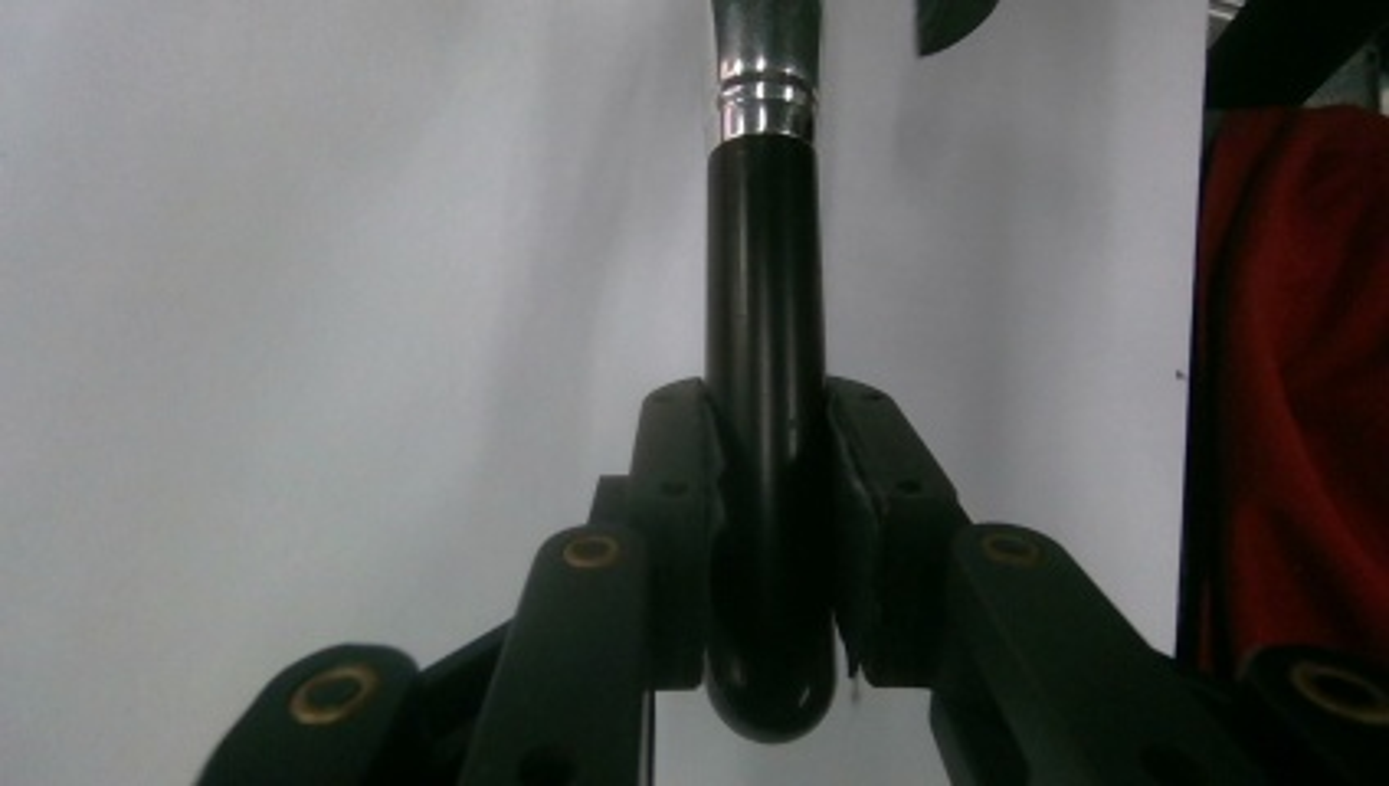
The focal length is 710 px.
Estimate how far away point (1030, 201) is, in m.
0.179
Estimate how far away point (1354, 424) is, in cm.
20.6
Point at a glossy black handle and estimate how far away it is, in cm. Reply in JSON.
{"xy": [764, 365], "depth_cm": 9.1}
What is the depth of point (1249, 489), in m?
0.197
